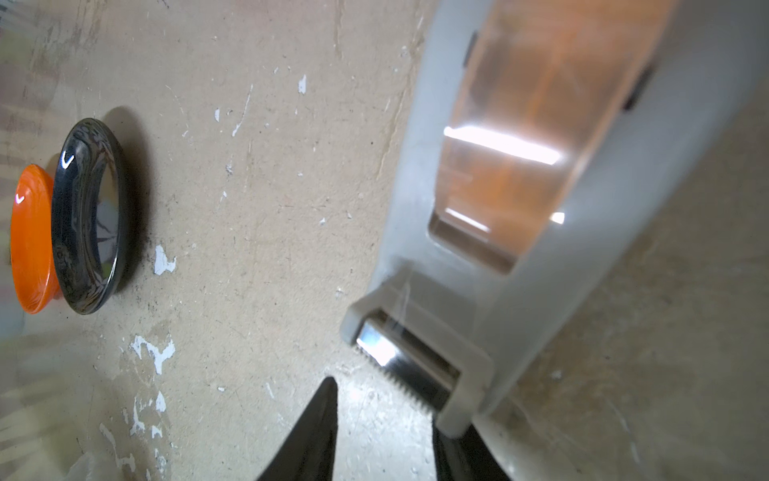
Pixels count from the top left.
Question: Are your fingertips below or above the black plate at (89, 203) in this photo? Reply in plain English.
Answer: The fingertips appear below the black plate at (89, 203) in the photo.

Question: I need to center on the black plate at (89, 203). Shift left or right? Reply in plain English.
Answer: Easy: left.

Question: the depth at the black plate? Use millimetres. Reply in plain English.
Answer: Roughly 237 millimetres.

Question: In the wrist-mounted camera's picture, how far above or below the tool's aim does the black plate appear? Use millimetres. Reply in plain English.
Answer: Jog 9 millimetres up.

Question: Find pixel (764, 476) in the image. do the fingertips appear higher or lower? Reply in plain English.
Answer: In the image, the fingertips appear higher than pixel (764, 476).

